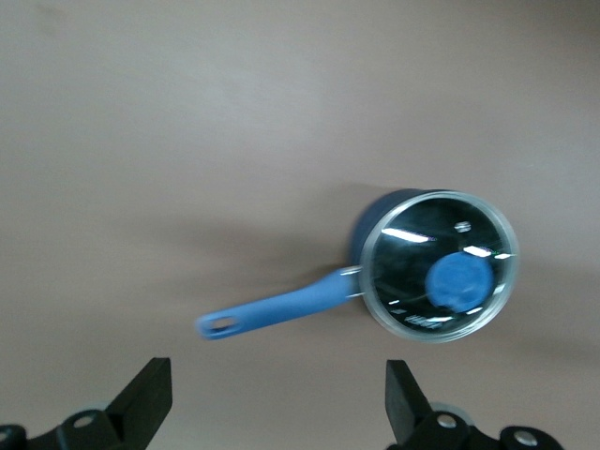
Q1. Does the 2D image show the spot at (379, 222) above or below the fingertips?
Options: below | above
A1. above

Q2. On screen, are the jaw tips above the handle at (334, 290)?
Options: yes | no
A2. no

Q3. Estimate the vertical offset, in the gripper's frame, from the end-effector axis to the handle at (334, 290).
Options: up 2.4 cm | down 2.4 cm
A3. down 2.4 cm

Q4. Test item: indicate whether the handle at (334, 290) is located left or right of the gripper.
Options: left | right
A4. right

